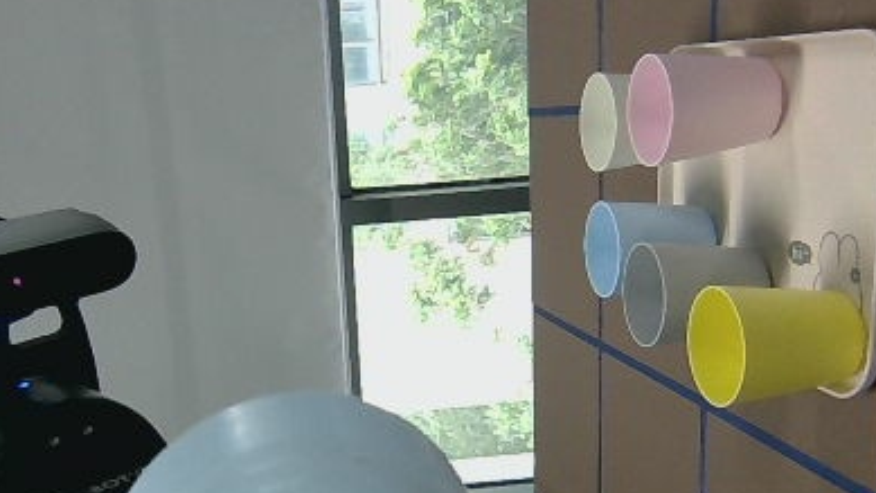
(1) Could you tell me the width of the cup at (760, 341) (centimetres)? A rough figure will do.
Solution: 6 cm
